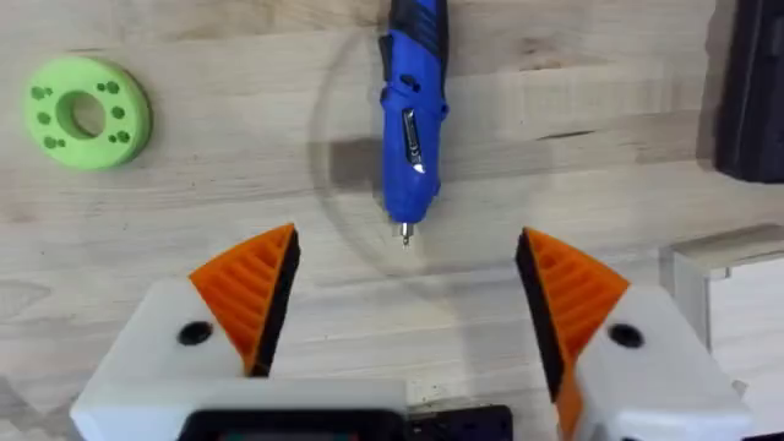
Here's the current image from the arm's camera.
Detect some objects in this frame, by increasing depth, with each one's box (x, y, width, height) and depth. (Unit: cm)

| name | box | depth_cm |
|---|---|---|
| blue electric screwdriver | [379, 0, 71, 246] | 33.8 |
| green plastic ring | [26, 58, 125, 111] | 35.1 |
| black plastic case | [715, 0, 69, 183] | 36.4 |
| white box | [662, 224, 122, 211] | 39.2 |

